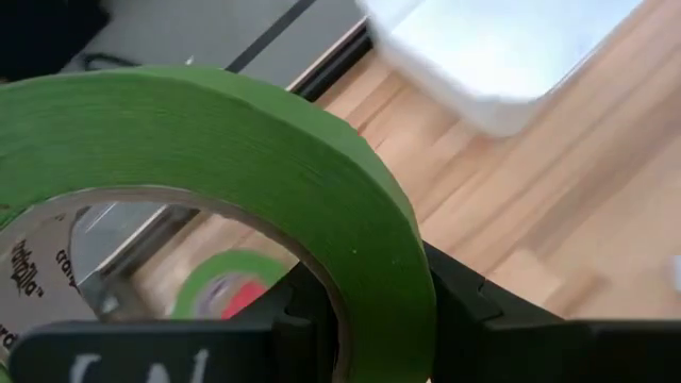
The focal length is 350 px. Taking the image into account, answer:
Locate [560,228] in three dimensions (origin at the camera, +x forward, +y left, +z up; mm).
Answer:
(290, -184, -28)

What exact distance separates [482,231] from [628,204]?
11.7 centimetres

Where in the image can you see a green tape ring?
(266, 160)

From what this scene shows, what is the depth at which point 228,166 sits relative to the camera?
0.203 ft

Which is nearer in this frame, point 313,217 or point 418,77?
point 313,217

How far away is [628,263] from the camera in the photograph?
0.271 meters

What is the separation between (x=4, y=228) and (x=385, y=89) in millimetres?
346

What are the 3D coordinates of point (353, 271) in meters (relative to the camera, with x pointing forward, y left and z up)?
(0.071, -0.002, -0.016)

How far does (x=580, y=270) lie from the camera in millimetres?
277

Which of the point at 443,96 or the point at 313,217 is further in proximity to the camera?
the point at 443,96

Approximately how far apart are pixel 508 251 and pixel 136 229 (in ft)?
1.217

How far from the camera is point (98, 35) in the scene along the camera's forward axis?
6.182 feet

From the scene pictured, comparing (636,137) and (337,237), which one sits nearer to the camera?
(337,237)

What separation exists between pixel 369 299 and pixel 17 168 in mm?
70

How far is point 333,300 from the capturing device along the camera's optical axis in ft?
0.240

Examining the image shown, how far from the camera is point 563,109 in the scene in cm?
31.8

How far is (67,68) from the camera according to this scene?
73.49 inches

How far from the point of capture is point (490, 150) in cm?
32.4
